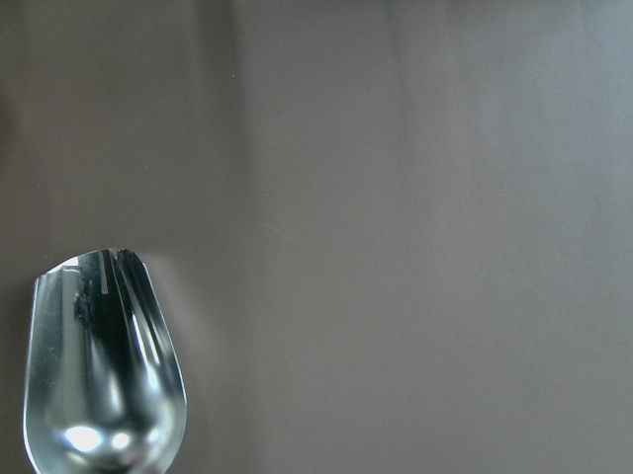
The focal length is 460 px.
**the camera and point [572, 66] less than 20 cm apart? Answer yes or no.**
No.

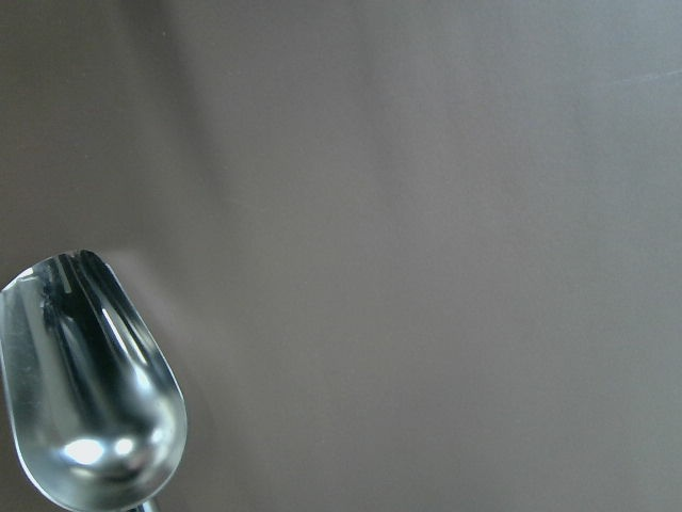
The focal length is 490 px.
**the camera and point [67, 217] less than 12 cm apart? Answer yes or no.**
No.

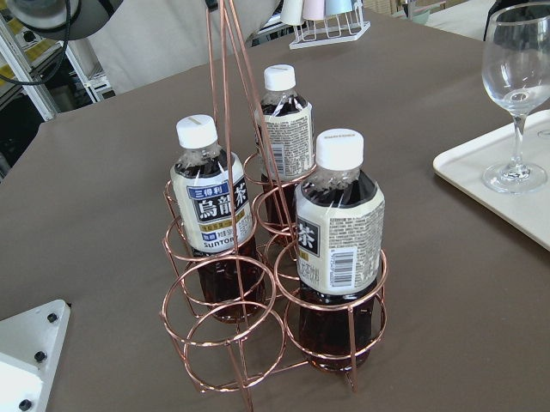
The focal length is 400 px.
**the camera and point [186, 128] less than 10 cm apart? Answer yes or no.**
No.

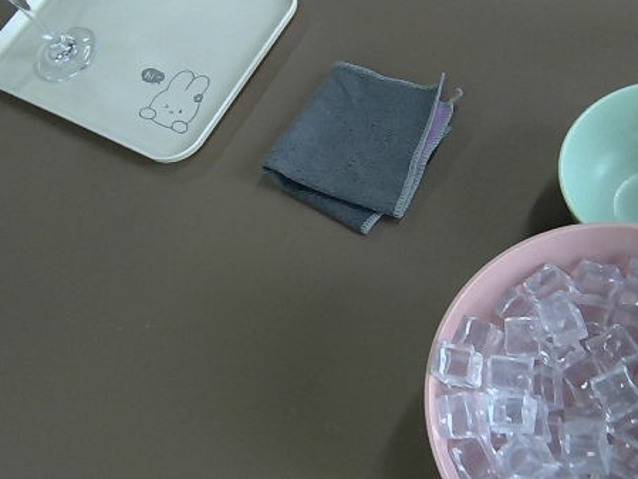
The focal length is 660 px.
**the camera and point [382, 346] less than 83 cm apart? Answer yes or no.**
Yes.

